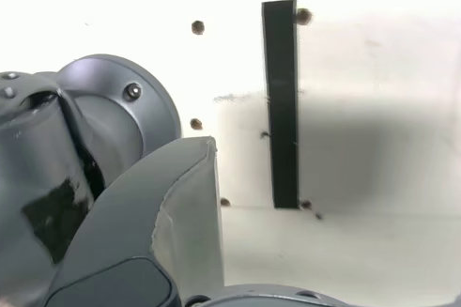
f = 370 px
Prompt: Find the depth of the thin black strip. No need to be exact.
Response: 243 mm, roughly.

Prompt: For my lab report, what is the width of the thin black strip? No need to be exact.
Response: Probably around 19 mm.

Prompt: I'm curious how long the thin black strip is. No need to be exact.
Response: Roughly 148 mm.

